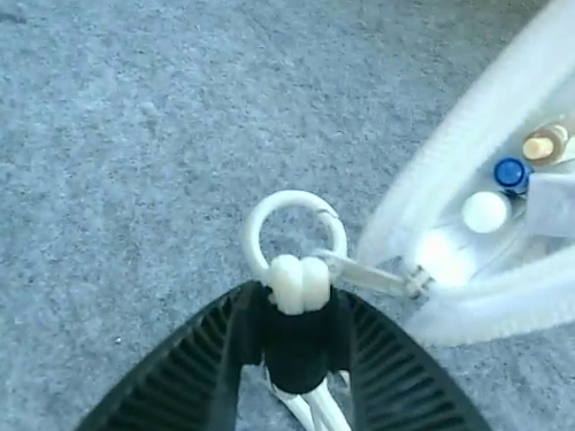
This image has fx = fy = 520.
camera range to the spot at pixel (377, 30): 36 cm
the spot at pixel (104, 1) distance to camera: 32 cm
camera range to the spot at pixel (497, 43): 38 cm
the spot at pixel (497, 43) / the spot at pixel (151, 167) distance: 28 cm
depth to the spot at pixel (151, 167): 25 cm
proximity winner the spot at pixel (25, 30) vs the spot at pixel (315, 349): The spot at pixel (315, 349)
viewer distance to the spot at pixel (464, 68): 35 cm
